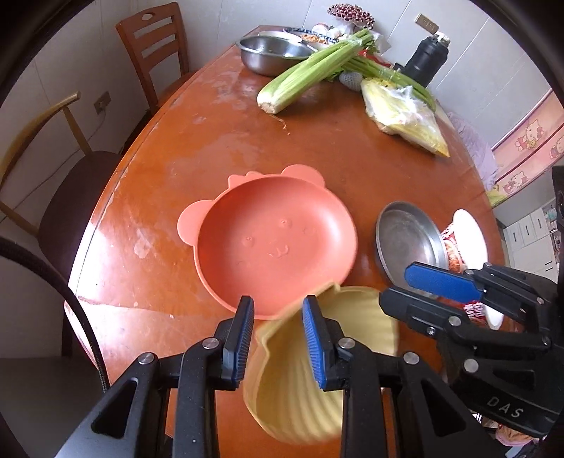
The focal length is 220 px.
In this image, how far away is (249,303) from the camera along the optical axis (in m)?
0.108

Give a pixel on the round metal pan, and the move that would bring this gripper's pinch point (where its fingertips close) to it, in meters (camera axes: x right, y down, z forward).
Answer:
(409, 240), offset (0.176, -0.043, 0.126)

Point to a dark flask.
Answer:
(428, 58)

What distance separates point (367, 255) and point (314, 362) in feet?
0.596

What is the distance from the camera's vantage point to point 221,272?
184 mm

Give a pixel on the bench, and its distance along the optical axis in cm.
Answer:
(176, 169), 22.4 cm

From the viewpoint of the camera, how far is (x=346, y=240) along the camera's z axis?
0.683 ft

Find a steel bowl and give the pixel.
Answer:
(271,53)

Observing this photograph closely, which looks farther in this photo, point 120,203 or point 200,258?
point 120,203

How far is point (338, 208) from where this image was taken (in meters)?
0.215

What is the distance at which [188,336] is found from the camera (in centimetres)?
16.9

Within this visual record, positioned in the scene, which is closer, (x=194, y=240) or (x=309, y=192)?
(x=194, y=240)

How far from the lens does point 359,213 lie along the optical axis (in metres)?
0.254

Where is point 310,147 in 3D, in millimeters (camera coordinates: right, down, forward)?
(42, -137, 277)

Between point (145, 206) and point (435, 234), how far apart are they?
1.231 feet

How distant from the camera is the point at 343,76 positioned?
361 mm

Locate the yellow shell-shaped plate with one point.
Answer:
(303, 388)

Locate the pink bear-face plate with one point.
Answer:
(277, 243)

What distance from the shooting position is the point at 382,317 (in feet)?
0.479

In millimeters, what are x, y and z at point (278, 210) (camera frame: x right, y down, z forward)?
(-1, -37, 223)

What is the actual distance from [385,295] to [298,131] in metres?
0.265

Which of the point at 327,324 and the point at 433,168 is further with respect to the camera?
the point at 433,168

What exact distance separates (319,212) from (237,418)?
22.3 centimetres
